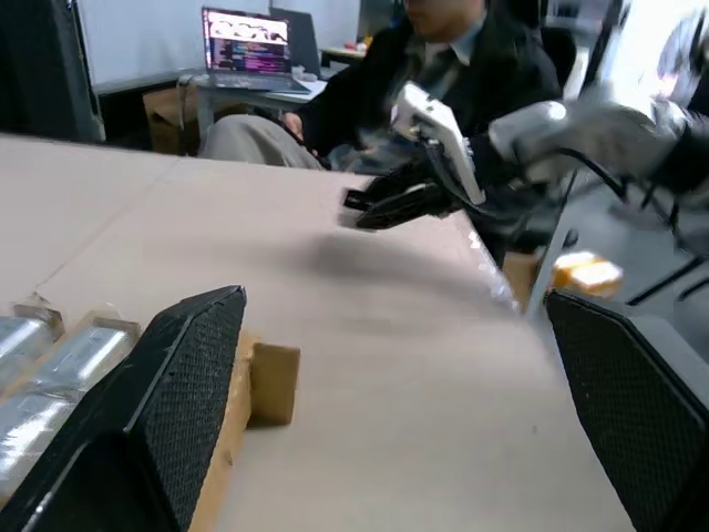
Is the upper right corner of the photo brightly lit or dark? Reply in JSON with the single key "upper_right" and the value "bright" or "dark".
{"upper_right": "bright"}
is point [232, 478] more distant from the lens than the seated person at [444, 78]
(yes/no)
No
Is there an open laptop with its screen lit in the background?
Yes, an open laptop with a lit screen is in the background.
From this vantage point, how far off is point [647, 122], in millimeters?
320
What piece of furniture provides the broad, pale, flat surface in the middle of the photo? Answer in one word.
Table
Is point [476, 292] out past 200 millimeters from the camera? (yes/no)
Yes
